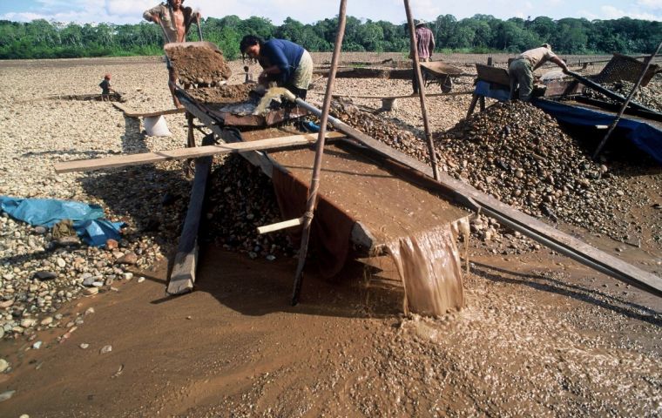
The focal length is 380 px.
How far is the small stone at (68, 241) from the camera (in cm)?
410.9
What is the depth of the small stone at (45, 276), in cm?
374.8
